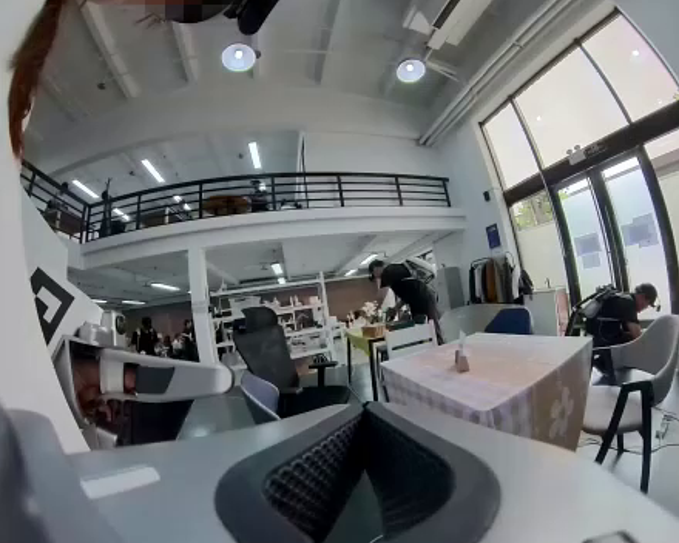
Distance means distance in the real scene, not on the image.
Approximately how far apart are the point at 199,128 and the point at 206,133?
0.163m

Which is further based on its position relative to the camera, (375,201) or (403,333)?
(375,201)

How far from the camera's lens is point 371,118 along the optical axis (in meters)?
4.980

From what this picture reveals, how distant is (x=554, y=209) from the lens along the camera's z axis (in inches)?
111.70

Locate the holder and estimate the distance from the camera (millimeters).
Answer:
(462, 358), 750 millimeters

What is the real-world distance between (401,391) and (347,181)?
14.589ft

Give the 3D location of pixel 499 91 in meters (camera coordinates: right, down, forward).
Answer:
(2.867, -3.493, 3.211)

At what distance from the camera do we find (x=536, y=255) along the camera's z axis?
332.5 centimetres

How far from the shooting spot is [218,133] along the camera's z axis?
4403 millimetres

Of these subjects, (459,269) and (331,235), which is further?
(459,269)

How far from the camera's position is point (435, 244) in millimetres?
5811

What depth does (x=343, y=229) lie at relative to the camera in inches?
164.32

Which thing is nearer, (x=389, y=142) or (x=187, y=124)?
(x=187, y=124)

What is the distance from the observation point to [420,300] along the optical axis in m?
2.450

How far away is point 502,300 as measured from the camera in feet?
11.157

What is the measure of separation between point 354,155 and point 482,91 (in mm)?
2967

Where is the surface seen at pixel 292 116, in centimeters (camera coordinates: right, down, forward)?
(-107.2, -334.2, 459.8)

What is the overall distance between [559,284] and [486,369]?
3.812 meters
